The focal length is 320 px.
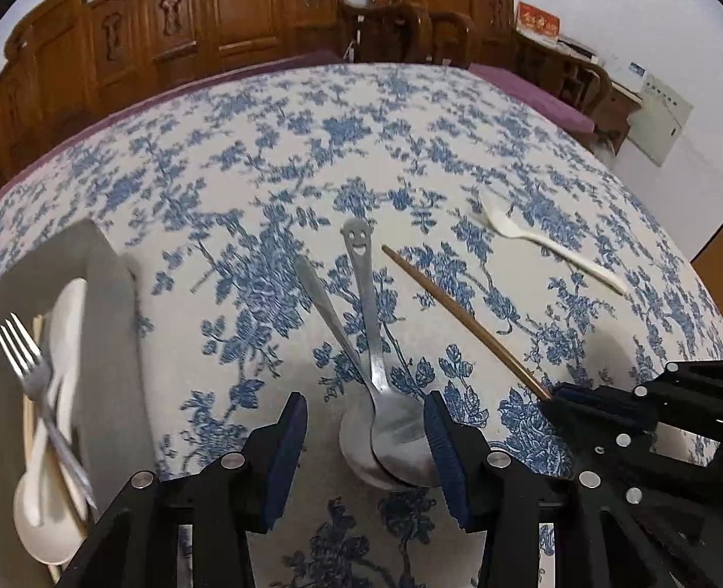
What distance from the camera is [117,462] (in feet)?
0.270

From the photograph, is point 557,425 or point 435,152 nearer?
point 557,425

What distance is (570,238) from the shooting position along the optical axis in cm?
22.2

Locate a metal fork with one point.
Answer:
(32, 367)

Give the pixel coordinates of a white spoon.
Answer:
(65, 331)

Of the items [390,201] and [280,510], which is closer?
[280,510]

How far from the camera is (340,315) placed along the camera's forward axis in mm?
166

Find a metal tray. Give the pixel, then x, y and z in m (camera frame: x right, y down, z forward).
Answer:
(108,331), at (-0.122, 0.015, 0.115)

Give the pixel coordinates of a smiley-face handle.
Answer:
[356,238]

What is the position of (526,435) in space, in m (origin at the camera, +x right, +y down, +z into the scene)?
(0.083, 0.069, 0.132)

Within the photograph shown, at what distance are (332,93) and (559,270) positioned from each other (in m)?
0.345

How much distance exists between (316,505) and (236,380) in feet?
0.229

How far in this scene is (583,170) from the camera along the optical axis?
1.012ft

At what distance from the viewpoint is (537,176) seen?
27.3 centimetres

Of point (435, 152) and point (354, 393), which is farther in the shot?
point (435, 152)

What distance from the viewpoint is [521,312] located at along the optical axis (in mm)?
174

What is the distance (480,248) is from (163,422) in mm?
216

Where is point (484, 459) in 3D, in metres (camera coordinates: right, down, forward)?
(0.034, 0.045, 0.074)

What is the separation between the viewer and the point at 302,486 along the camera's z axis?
0.380 ft

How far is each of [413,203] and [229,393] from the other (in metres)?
0.174

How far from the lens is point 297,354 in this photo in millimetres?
152
